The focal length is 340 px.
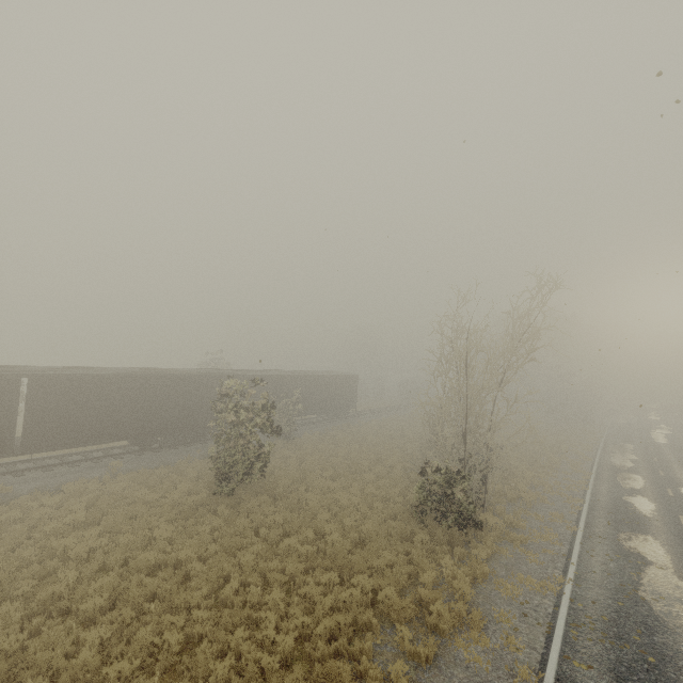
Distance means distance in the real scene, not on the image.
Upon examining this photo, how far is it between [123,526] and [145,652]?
6.60 m

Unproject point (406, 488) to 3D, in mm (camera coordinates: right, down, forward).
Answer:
(3403, 7734, 18000)

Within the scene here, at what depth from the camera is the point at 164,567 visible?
1097 cm

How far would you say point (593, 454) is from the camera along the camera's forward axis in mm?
29250

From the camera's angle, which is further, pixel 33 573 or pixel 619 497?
pixel 619 497

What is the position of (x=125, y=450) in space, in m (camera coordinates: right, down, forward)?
(-13.08, 6.62, 20.67)

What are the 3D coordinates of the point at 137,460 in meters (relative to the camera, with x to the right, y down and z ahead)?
(-11.59, 6.75, 19.38)

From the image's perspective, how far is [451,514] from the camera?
13375 millimetres

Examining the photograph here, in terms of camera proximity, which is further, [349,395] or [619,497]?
[349,395]

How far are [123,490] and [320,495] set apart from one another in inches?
369

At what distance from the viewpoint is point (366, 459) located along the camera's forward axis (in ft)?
78.1

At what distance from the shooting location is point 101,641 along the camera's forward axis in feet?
26.0

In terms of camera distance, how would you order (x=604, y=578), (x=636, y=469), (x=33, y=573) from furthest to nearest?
(x=636, y=469) → (x=604, y=578) → (x=33, y=573)

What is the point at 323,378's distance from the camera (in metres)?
32.4

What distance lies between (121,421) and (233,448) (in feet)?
24.9

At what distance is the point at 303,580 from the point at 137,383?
47.6ft

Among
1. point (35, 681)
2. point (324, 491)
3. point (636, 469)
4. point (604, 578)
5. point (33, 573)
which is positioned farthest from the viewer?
point (636, 469)

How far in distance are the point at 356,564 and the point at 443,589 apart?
2.70m

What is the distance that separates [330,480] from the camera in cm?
1847

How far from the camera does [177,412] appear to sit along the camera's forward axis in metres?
21.2

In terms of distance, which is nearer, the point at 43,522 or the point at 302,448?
the point at 43,522
